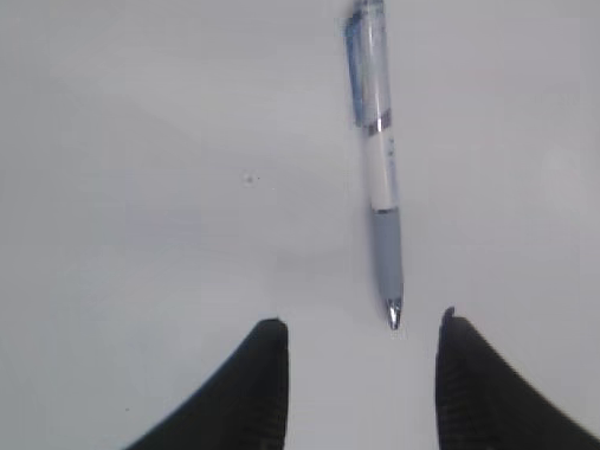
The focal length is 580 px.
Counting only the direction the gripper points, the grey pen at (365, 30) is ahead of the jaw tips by 13.8cm.
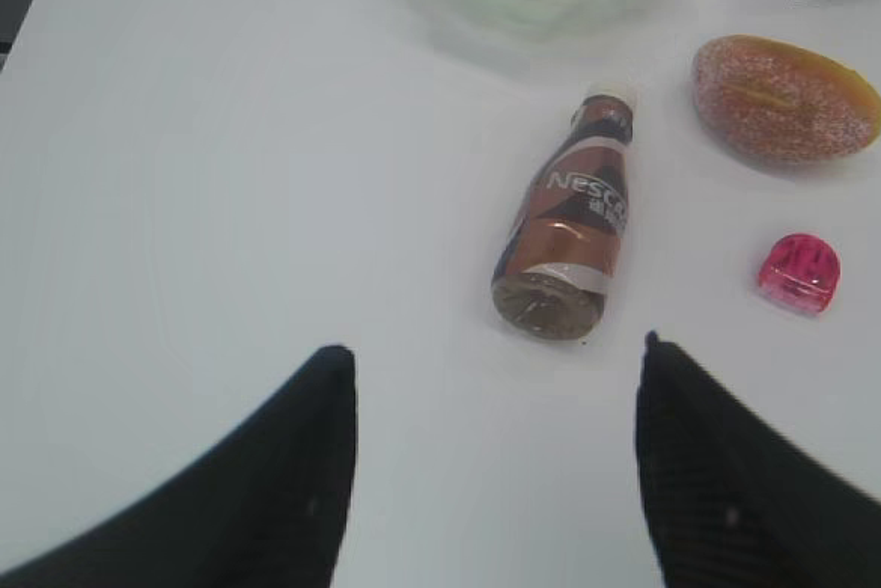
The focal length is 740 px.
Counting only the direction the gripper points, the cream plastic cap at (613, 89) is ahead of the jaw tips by 34.1cm.
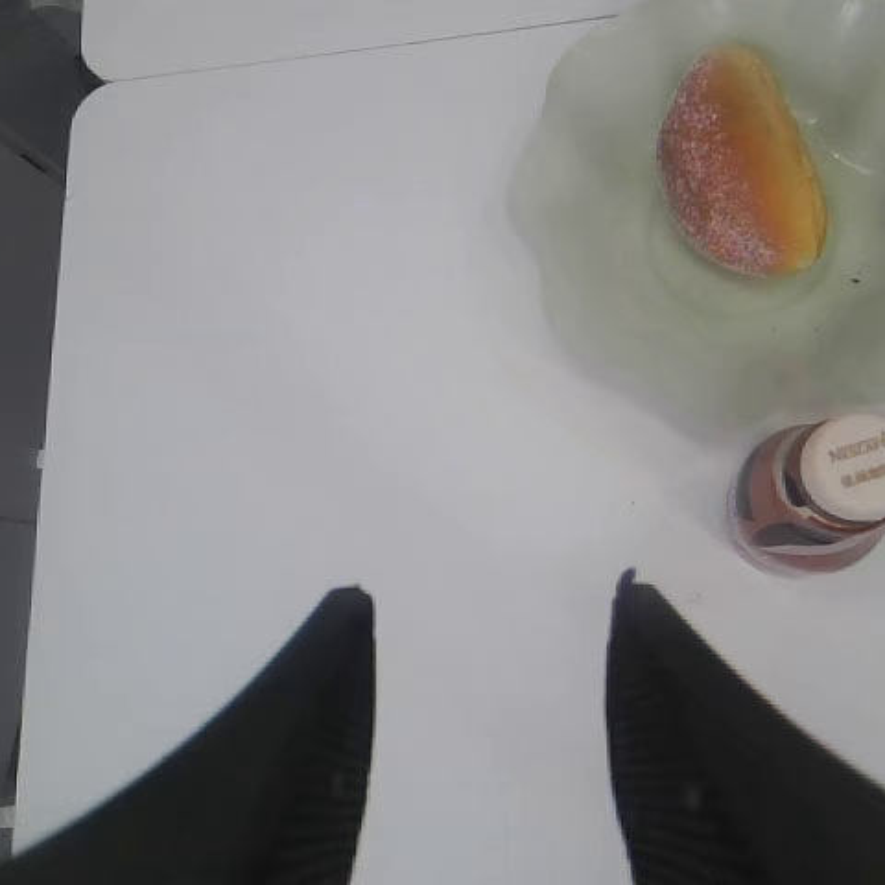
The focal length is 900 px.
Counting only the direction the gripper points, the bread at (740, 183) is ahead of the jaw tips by 31.0cm.
